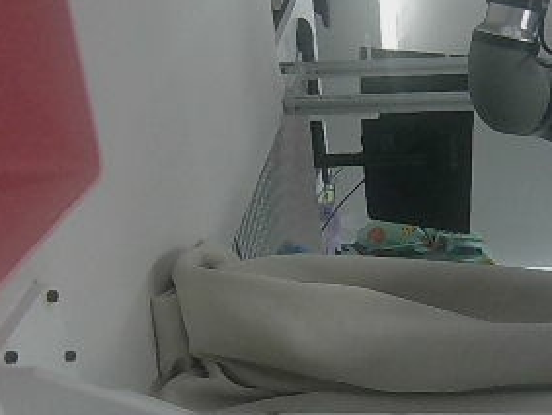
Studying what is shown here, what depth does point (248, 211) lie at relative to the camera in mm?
1504

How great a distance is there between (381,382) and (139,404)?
0.399m

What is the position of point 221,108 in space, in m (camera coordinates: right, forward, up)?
(-0.079, 1.352, 0.145)

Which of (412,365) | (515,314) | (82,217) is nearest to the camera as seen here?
(82,217)

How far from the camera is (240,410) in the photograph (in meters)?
0.992

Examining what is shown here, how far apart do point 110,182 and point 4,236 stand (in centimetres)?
37.9

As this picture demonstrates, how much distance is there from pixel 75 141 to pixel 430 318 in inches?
20.29

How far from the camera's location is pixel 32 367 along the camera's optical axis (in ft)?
2.116

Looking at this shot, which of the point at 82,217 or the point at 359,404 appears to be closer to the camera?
the point at 82,217

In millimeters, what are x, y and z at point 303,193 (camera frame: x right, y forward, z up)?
(61, 2027, 31)

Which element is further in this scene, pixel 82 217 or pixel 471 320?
pixel 471 320

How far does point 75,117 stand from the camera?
60.5 cm

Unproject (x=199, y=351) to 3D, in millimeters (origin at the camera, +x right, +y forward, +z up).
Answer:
(-85, 1009, -162)

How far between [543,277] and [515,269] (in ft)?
0.109

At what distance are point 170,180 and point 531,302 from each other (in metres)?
0.453

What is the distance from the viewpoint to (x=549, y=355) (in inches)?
38.12

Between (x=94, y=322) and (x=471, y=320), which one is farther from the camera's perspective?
(x=471, y=320)

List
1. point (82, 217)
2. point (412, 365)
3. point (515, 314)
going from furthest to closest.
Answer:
1. point (515, 314)
2. point (412, 365)
3. point (82, 217)

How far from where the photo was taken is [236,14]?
1.471m

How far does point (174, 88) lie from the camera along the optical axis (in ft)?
3.713

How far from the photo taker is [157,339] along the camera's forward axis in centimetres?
102.1

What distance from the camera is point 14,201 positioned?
578 millimetres

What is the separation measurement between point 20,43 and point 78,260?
0.912 feet
